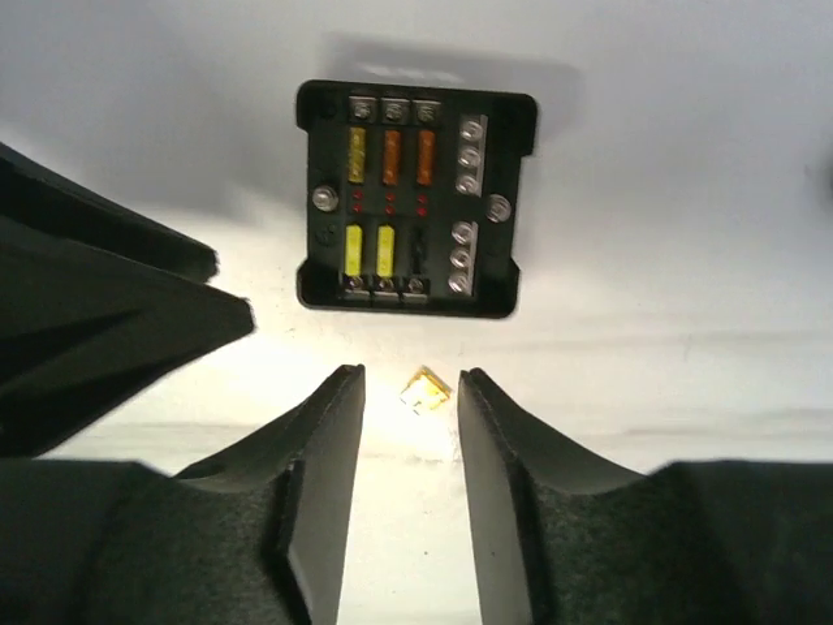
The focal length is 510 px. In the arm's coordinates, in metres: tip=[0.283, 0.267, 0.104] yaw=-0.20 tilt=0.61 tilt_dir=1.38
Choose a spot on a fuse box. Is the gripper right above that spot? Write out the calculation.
Fuse box: at (414, 195)
Going straight down, the gripper lands at: (408, 320)
Gap right in the image ~ 0.002 m
Gap up in the image ~ 0.048 m
Image right, in the arm's axes = (cos(yaw), sin(yaw)) = (cos(-0.20), sin(-0.20)) = (0.980, -0.199)
Image up, in the arm's axes = (-sin(yaw), cos(yaw)) = (0.199, 0.980)
Move = gap right * image right + gap up * image up = 0.002 * (0.980, -0.199) + 0.048 * (0.199, 0.980) = (0.012, 0.047) m
Target = tip + move = (0.283, 0.267) + (0.012, 0.047) = (0.295, 0.314) m
Length of the move = sqrt(0.012**2 + 0.047**2) = 0.049 m
Lined up (within 0.02 m)? 0.049 >= 0.02, so no
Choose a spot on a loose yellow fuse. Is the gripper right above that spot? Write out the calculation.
Loose yellow fuse: at (426, 388)
Going straight down, the gripper lands at: (408, 320)
Gap right in the image ~ 0.006 m
Gap up in the image ~ -0.044 m
Image right, in the arm's axes = (cos(yaw), sin(yaw)) = (cos(-0.20), sin(-0.20)) = (0.980, -0.199)
Image up, in the arm's axes = (-sin(yaw), cos(yaw)) = (0.199, 0.980)
Move = gap right * image right + gap up * image up = 0.006 * (0.980, -0.199) + (-0.044) * (0.199, 0.980) = (-0.003, -0.044) m
Target = tip + move = (0.283, 0.267) + (-0.003, -0.044) = (0.280, 0.223) m
Length of the move = sqrt((-0.003)**2 + (-0.044)**2) = 0.044 m
Lined up (within 0.02 m)? 0.044 >= 0.02, so no
